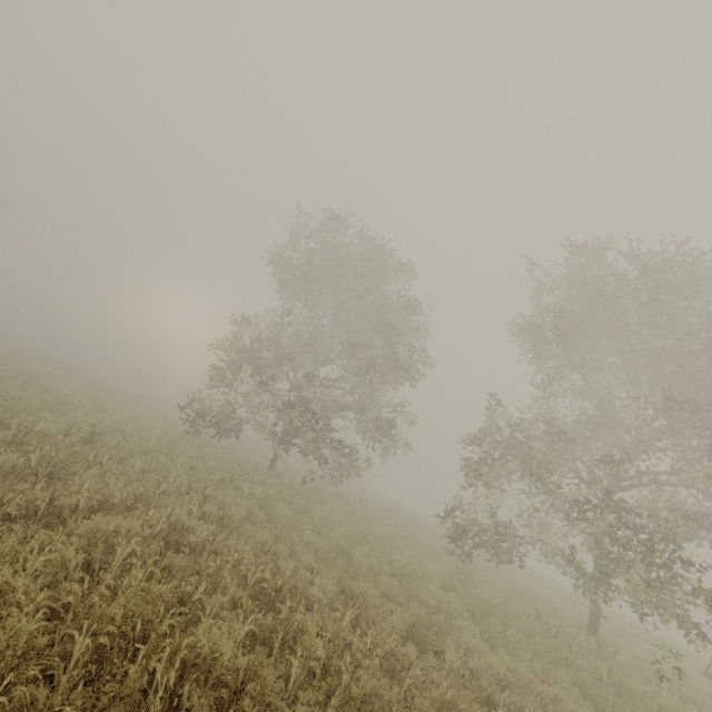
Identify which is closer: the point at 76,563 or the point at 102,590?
the point at 102,590

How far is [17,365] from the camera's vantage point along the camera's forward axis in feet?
65.4

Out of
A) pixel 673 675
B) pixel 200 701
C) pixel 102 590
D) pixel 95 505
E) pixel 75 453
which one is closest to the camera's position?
pixel 200 701

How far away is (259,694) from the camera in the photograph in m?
3.66

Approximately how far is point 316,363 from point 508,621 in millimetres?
13896

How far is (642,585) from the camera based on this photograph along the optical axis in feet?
26.0

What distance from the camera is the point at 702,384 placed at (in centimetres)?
1054

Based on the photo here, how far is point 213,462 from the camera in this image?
562 inches

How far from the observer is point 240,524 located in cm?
874

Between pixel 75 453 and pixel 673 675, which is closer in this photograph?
pixel 75 453

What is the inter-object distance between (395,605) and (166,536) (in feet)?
16.8

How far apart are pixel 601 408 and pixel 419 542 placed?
30.3ft

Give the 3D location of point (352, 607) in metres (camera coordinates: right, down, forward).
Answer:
(-0.07, 4.31, 6.09)

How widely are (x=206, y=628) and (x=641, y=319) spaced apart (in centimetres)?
1377

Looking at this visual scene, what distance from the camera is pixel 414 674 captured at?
5.27 meters

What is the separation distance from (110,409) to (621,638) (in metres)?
23.4

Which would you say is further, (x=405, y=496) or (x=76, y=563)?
(x=405, y=496)

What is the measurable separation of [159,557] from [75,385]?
21.0 meters

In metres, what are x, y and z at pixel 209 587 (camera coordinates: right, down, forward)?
(-2.18, 3.46, 5.31)

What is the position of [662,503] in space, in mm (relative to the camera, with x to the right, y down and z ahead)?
(7654, 3681, 8891)

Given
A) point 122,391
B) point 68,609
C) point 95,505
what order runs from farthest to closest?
1. point 122,391
2. point 95,505
3. point 68,609

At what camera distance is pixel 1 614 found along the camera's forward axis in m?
3.29

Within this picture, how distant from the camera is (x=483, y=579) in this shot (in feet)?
48.1
